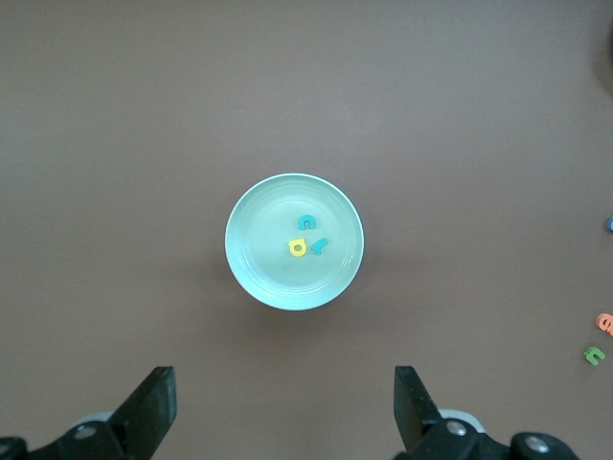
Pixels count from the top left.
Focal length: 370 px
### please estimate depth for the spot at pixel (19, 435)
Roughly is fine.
59 centimeters

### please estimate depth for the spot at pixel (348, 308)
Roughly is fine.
57 centimeters

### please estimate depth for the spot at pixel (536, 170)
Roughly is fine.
54 centimeters

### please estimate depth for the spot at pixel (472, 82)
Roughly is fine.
52 centimeters

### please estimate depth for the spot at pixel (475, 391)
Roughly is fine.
59 centimeters

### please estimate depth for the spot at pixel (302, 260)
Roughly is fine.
55 centimeters

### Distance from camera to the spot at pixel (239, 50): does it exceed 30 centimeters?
Yes

